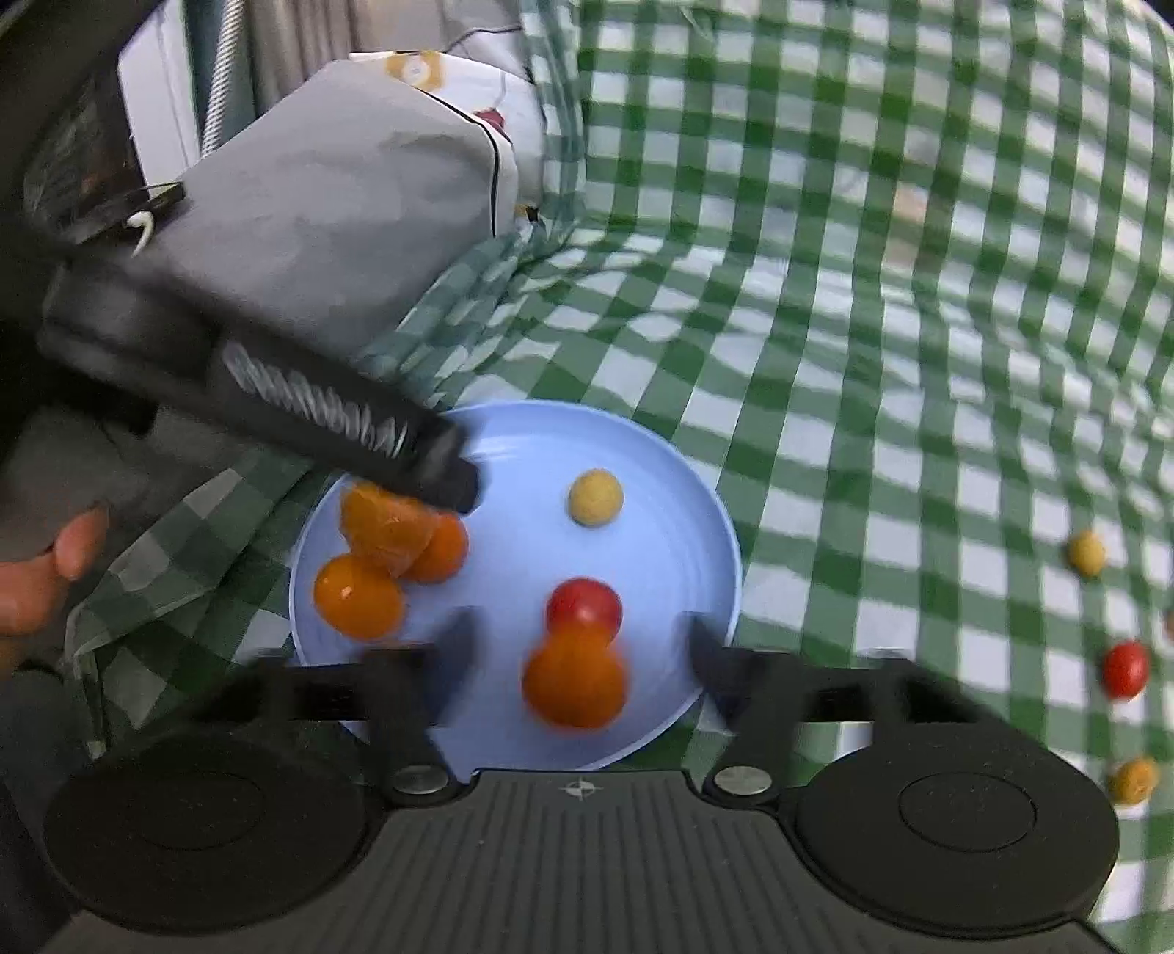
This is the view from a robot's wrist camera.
Query: What's the distance to the light blue plate from the camera position (centimetres)?
Result: 24.3
Query: Would the small yellow fruit at column 596, row 494 make it through a 6cm-wide passage? Write 1 for yes and 0 for no.
Result: 1
Query: Which would the camera see as farther away: the orange fruit at column 356, row 597 or the small yellow fruit at column 596, row 494?
Result: small yellow fruit
